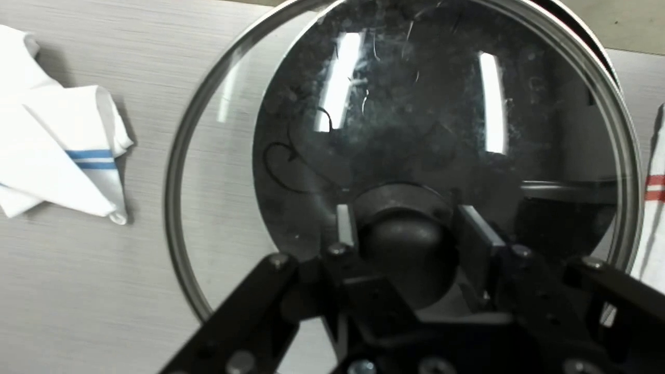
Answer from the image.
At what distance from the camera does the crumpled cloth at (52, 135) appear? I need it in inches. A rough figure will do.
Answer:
13 inches
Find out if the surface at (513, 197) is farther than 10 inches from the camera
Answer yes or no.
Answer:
no
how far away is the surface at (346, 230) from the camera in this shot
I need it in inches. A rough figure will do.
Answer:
6 inches
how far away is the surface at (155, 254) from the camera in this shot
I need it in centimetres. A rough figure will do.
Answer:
40 centimetres
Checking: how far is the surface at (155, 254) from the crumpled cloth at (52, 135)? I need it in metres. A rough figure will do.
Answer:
0.14 metres
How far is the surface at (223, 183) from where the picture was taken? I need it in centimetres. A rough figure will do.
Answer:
38 centimetres
